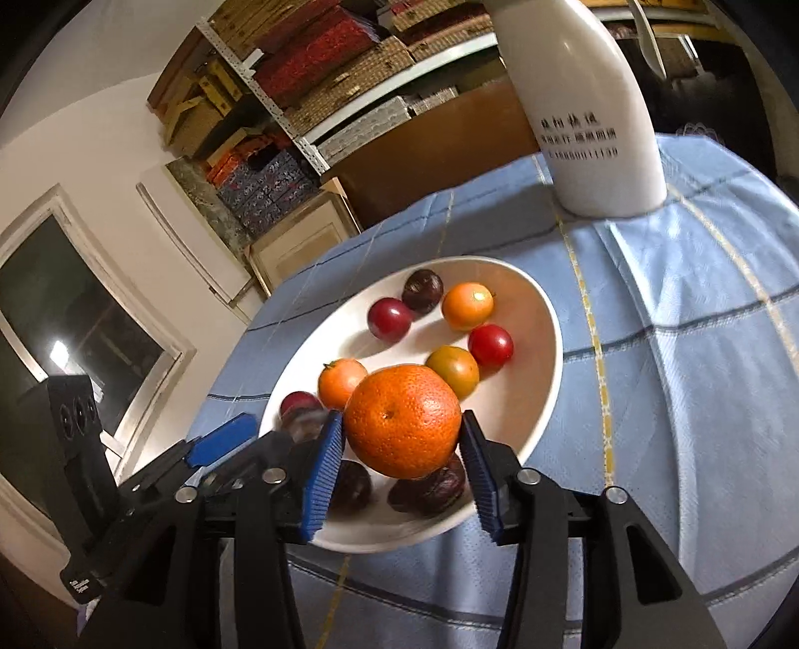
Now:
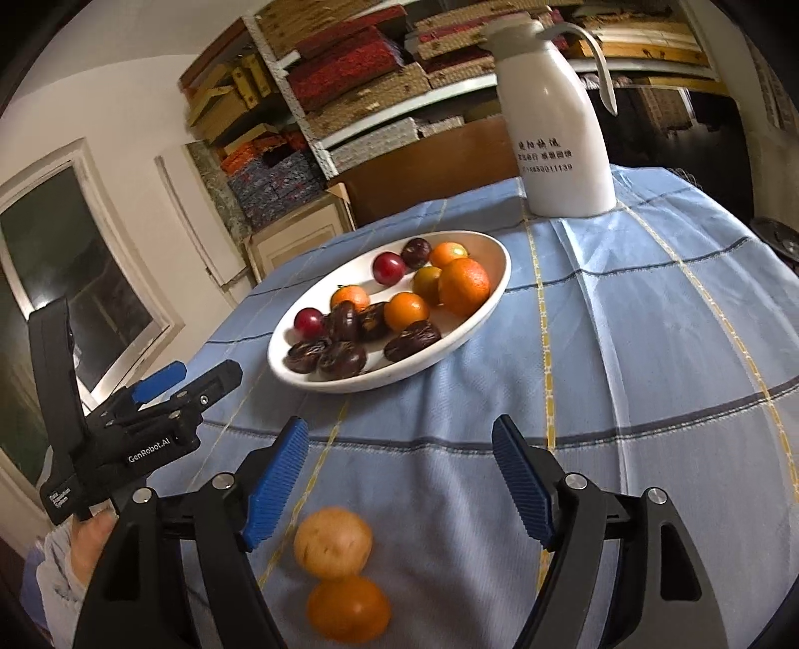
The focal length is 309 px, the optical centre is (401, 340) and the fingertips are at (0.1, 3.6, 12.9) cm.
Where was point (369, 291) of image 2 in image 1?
[370, 348]
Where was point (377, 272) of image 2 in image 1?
[374, 326]
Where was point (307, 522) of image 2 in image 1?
out of view
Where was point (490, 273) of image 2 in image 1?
[529, 331]
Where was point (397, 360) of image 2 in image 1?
[408, 518]
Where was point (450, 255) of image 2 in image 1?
[469, 306]
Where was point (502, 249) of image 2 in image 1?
[539, 292]
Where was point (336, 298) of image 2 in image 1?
[324, 387]
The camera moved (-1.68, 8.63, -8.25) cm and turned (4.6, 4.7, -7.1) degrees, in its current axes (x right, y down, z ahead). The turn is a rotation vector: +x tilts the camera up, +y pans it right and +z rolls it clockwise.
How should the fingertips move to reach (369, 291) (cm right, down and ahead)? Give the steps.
In image 1: (370, 348)
Lens distortion: small
With the camera's turn undone = (370, 348) rotated by (-4.6, -4.7, 7.1) degrees = (342, 368)
Parallax in y = 368 - 291 = 77 px
Pixels from centre = 368 - 340 = 28 px
Depth = (focal length × move down - pixels from centre × move ahead) / parallax = (309 × 8.63 - 28 × (-8.25)) / 77 = (2666.67 - (-231)) / 77 = 2897.67 / 77 = 37.6 cm
Right of the camera = (x - centre x) × depth / focal length = (369 - 401) × 37.6 / 309 = -3.9 cm
Down from the camera = (y - centre y) × depth / focal length = (291 - 340) × 37.6 / 309 = -6.0 cm
From the fingertips = (right, down, depth) - fingertips = (-3.9, -6.0, 37.6) - (0.1, 3.6, 12.9) = (-4.0, -9.6, 24.7) cm
Is that point where the fingertips would close? no
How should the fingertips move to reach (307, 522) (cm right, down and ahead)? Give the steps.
In image 1: out of view, so can't triangulate
Estimated depth ≈ 13.5 cm
Right of the camera ≈ -4.9 cm
Down from the camera ≈ 9.5 cm
From the fingertips = (right, down, depth) - fingertips = (-4.9, 9.5, 13.5) - (0.1, 3.6, 12.9) = (-5.0, 5.9, 0.6) cm
Is that point where the fingertips would close? no
